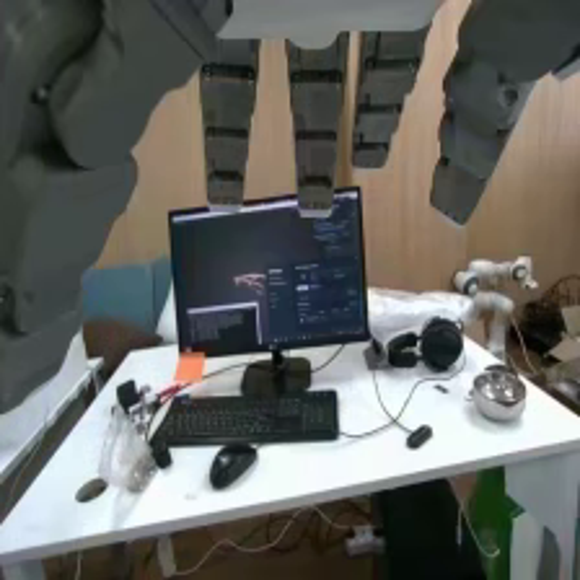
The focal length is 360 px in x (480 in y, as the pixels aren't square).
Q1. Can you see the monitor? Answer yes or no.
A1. yes

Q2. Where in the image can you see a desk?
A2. [324, 464]

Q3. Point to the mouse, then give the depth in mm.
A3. [234, 464], 712 millimetres

